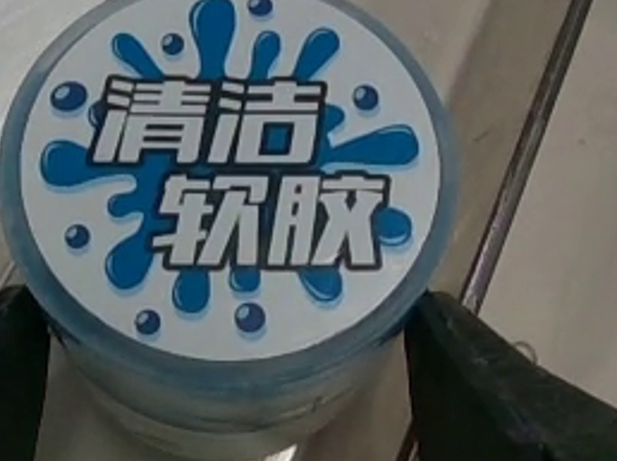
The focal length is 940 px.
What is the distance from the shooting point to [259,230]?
11.5 centimetres

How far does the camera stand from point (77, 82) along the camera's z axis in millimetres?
122

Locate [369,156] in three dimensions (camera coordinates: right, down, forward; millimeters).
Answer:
(8, -9, 120)

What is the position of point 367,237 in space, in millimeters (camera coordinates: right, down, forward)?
(7, 1, 116)

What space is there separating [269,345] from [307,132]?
2.8 centimetres

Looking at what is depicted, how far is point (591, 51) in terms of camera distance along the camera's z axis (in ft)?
0.82

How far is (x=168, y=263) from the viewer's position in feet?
0.37

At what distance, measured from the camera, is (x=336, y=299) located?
0.11 m

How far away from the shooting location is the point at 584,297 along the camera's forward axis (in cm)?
23.3

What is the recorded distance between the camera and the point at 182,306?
4.37 inches

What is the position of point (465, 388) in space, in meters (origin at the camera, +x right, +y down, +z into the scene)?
(0.018, 0.018, 0.111)

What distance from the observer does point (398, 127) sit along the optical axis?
122mm

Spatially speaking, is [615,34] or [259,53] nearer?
[259,53]

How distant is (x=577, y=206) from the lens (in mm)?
239

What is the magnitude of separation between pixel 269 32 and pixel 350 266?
0.115ft

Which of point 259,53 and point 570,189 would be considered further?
point 570,189

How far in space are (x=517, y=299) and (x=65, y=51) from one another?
0.14m

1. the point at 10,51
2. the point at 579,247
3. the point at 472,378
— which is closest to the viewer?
the point at 472,378

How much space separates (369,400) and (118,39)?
0.11 meters

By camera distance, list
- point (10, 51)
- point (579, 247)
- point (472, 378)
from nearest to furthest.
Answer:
1. point (472, 378)
2. point (10, 51)
3. point (579, 247)

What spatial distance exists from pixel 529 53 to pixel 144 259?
0.16 meters

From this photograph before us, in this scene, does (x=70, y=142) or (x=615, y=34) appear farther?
(x=615, y=34)
